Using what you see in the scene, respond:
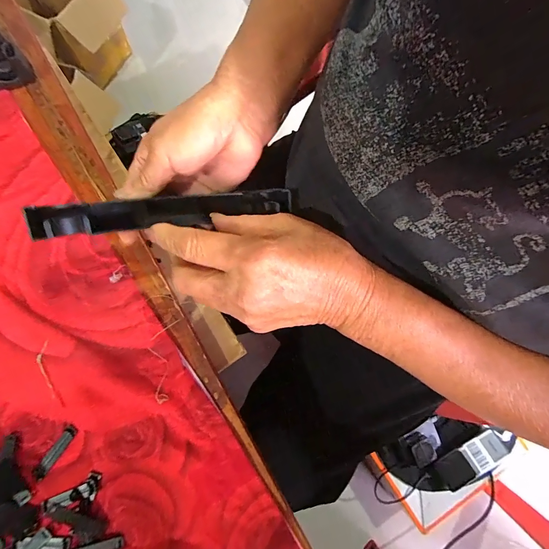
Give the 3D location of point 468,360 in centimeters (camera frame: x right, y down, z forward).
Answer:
(12.4, 5.5, 19.7)

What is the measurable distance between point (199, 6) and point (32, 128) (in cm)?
107.6

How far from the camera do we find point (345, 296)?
0.660 ft

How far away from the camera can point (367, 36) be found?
0.200m

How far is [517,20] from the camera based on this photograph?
4.67 inches

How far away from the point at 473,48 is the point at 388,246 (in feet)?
0.409

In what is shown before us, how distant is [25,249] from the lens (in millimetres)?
309

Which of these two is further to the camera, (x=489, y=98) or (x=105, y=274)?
(x=105, y=274)

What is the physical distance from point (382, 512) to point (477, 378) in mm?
673

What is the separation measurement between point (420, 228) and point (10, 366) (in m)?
0.360

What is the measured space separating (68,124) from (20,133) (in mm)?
50

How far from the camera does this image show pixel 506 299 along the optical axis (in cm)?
18.0

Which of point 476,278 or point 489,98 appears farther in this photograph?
point 476,278

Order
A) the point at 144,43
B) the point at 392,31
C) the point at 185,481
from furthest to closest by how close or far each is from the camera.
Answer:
the point at 144,43
the point at 185,481
the point at 392,31

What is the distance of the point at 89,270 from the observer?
0.306 meters

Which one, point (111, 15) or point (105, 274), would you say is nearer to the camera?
point (105, 274)

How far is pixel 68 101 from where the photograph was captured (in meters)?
0.367

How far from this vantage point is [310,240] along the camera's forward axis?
0.658 ft

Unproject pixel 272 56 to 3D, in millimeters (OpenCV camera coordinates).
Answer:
(-2, -164, 232)

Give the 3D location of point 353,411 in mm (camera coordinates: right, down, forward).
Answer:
(90, 156, 352)

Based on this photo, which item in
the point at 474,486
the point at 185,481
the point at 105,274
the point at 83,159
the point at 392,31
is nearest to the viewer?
the point at 392,31

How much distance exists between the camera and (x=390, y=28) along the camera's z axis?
17.6 centimetres

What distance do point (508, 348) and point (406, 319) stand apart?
0.068 meters
